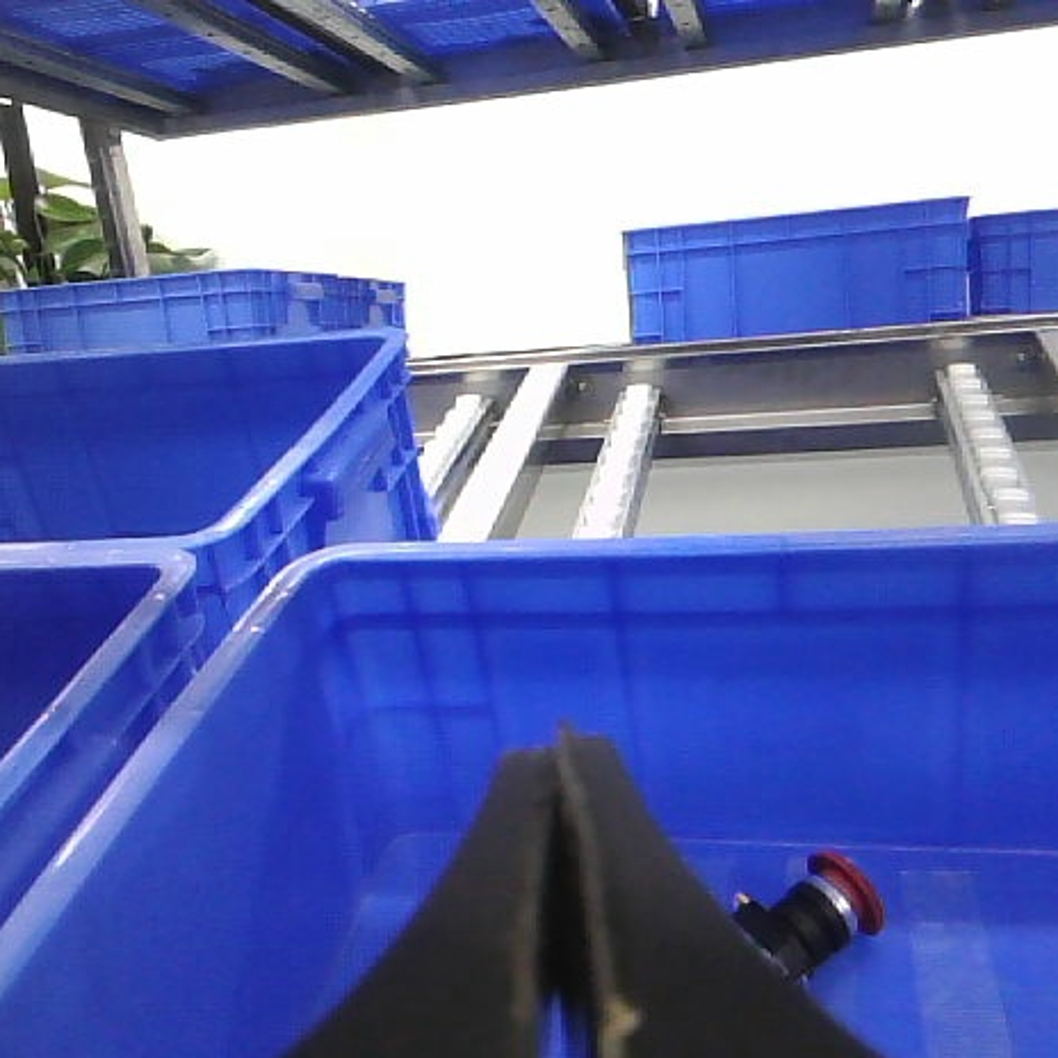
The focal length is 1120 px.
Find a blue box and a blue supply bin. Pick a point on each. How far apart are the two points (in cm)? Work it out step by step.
Blue box: at (879, 263), depth ≈ 141.9 cm
Blue supply bin: at (1022, 717), depth ≈ 46.8 cm
Gap across the image ≈ 46.6 cm
Depth gap = 141.9 − 46.8 = 95.1 cm
Distance = √(gap across the image² + depth gap²) = √(46.6² + 95.1²) = 105.9 cm
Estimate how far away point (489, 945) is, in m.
0.08
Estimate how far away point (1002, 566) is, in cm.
43.8
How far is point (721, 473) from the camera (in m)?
1.09
